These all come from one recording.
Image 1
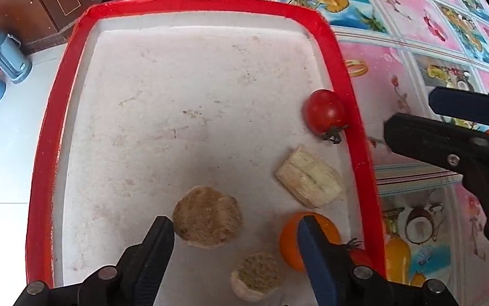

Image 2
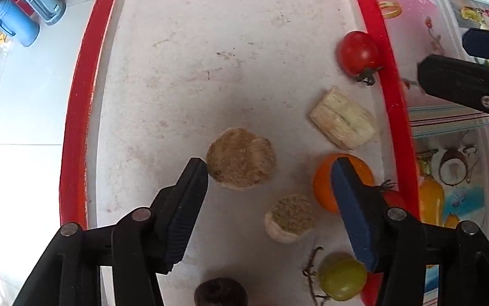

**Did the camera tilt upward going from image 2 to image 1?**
Yes

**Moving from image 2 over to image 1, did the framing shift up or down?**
Up

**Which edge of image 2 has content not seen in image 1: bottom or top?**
Bottom

